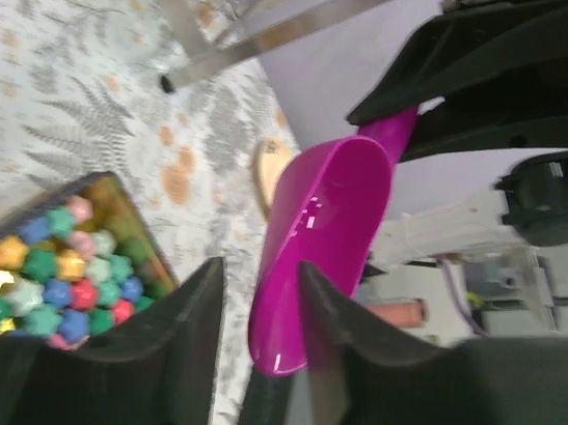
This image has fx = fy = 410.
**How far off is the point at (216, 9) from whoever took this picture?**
approximately 0.609 m

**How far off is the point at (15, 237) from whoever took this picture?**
approximately 0.254 m

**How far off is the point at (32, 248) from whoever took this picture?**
approximately 0.265 m

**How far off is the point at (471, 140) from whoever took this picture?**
approximately 0.228 m

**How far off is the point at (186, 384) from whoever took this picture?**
approximately 0.085 m

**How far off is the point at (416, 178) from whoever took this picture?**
approximately 0.870 m

